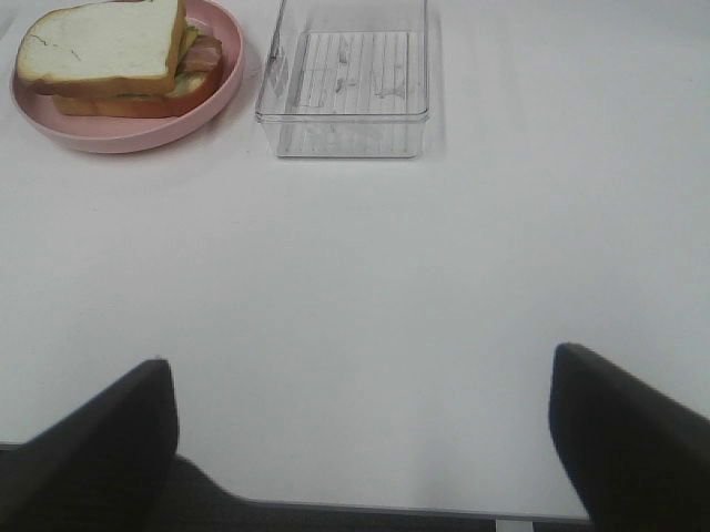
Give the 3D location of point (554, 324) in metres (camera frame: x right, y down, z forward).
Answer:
(0.128, 0.050, 0.358)

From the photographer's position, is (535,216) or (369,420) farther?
(535,216)

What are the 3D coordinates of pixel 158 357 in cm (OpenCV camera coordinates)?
(-12.8, 7.2, 36.1)

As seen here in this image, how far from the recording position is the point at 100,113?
0.48 meters

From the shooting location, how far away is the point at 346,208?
421 mm

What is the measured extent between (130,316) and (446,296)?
0.21 m

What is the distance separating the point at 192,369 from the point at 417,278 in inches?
6.28

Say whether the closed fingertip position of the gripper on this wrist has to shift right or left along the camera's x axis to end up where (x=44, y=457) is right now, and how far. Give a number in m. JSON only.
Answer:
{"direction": "left", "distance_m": 0.045}

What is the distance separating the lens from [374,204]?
0.42m

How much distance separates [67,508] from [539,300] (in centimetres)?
33.3

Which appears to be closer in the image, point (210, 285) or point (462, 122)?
point (210, 285)

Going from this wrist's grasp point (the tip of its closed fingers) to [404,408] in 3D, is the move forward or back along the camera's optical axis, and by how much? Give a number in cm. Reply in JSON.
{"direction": "forward", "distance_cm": 21.3}

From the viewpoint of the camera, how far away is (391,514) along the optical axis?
303mm

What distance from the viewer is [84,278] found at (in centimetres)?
39.8

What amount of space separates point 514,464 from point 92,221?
13.50 inches

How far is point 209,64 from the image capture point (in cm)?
48.2

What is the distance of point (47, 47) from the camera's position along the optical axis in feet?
1.53

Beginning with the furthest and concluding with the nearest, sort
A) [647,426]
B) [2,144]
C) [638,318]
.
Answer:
[2,144] → [638,318] → [647,426]

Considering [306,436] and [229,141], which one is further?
[229,141]

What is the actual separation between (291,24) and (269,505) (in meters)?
0.43

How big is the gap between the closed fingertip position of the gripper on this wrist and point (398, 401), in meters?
0.23

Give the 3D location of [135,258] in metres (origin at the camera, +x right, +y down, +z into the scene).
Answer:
(-0.160, 0.009, 0.406)

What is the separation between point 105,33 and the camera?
18.65 inches

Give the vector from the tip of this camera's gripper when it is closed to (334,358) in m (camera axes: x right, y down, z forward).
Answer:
(-0.014, 0.041, 0.233)

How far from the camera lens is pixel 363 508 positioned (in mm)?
306

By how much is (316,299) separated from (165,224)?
13.7cm

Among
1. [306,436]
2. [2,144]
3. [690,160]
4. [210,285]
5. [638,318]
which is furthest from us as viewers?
[2,144]
